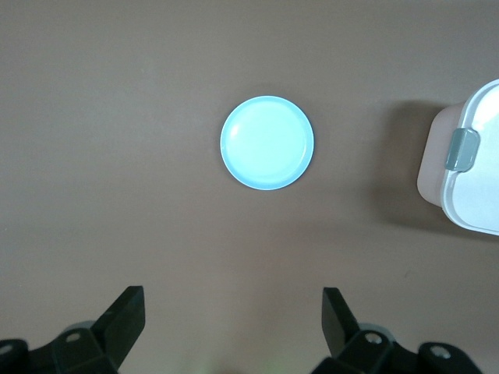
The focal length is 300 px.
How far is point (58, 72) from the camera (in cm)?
61.2
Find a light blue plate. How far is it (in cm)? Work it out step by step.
Position in the image: (267, 135)
Opposite edges: (267, 96), (267, 189)
Size in pixels = 189 − 96 = 93 px
True size ≈ 18.6 cm
Depth = focal length × true size ÷ size in pixels = 300 × 18.6 ÷ 93 = 60.0 cm
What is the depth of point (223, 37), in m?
0.594
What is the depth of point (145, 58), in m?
0.604
